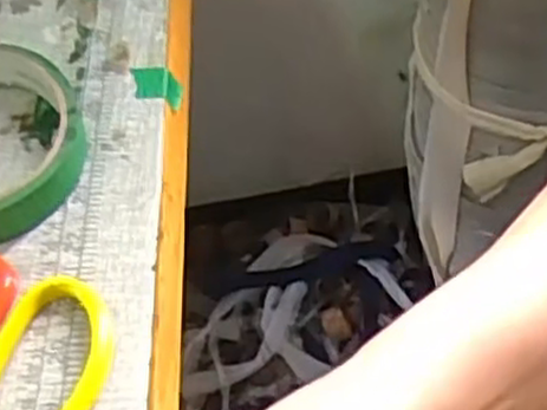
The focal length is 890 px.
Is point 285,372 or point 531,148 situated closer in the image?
point 531,148

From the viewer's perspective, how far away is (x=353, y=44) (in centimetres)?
97.4

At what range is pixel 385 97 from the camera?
3.505ft

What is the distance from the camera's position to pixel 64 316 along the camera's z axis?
36.0cm

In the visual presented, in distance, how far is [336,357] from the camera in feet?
3.38

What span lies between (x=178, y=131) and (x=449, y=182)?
18.56 inches

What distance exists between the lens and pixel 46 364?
34.8 centimetres

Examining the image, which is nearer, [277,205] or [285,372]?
[285,372]

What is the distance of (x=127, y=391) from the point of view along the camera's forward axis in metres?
0.34

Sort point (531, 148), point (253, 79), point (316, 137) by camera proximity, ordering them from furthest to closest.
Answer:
point (316, 137)
point (253, 79)
point (531, 148)

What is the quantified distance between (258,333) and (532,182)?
0.40 metres

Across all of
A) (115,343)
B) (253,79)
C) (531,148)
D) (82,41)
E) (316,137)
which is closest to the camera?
(115,343)

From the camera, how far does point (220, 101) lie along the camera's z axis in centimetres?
101.3

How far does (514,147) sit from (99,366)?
0.51 metres

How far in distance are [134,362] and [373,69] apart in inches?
28.54

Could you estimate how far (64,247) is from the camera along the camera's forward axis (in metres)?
0.38

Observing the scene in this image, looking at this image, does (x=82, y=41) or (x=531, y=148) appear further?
(x=531, y=148)

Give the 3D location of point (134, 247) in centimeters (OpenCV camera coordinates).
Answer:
(-5.8, 1.7, 37.8)

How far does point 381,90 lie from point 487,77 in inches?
13.47

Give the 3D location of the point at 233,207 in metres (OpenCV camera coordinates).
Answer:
(-0.051, 0.002, 1.150)

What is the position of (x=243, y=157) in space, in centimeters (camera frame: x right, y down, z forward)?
(-3.6, -5.9, 109.9)

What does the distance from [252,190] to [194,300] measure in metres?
0.18

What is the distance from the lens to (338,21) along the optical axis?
929 mm
